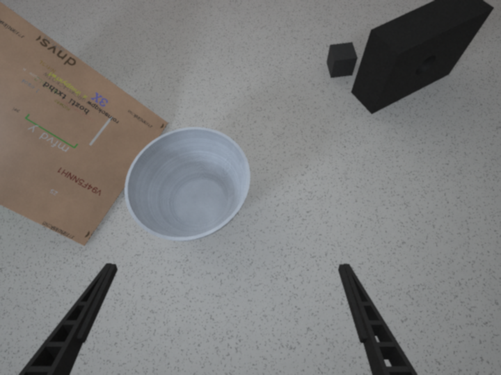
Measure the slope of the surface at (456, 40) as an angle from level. 90°
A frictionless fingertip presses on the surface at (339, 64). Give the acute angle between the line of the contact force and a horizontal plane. 0°
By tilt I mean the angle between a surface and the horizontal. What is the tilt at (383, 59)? 90°
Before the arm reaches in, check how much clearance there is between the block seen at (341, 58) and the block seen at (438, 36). 2.3 centimeters
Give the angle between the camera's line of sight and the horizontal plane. 64°
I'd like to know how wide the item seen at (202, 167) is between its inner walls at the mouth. 11.7 centimeters
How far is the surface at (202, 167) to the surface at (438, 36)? 28.3 centimeters
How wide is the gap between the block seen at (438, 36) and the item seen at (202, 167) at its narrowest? 17.9 centimeters
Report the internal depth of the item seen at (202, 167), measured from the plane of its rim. 5.7 centimeters
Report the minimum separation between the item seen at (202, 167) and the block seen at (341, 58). 18.6 centimeters
